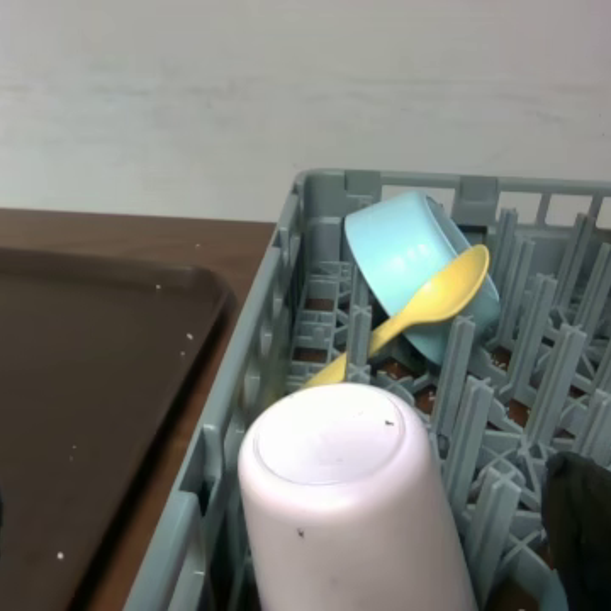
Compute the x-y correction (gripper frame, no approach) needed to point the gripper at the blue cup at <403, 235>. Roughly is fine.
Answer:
3 inches to the right; 1 inch down
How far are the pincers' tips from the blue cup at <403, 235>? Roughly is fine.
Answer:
Around 10 inches
